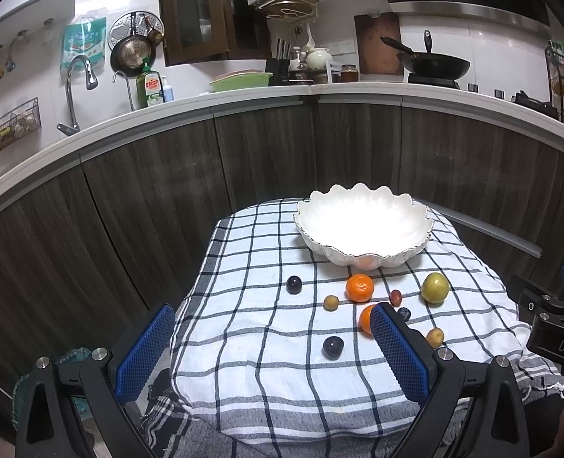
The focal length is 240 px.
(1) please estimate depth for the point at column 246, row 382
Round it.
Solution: approximately 9 in
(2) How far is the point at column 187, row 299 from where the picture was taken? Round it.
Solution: approximately 15 in
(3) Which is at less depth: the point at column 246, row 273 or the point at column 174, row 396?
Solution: the point at column 174, row 396
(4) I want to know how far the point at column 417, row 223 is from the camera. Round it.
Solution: approximately 17 in
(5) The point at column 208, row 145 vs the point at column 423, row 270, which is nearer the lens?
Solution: the point at column 423, row 270
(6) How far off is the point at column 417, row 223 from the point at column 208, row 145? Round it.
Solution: approximately 23 in
